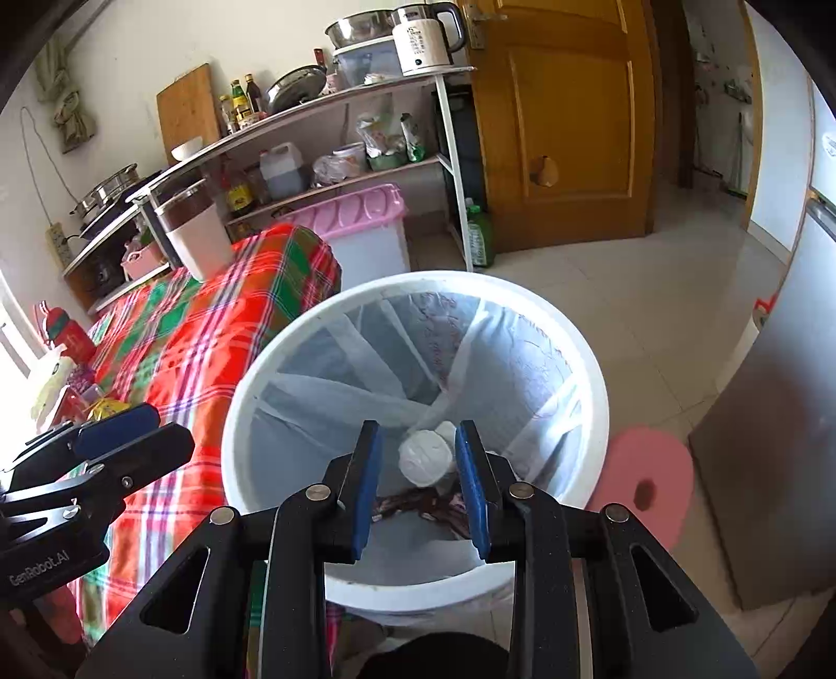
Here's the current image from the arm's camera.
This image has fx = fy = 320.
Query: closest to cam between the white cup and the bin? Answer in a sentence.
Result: The bin sits closer.
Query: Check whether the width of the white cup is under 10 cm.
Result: yes
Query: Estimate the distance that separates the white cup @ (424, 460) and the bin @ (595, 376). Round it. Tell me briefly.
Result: Close to 15 cm.
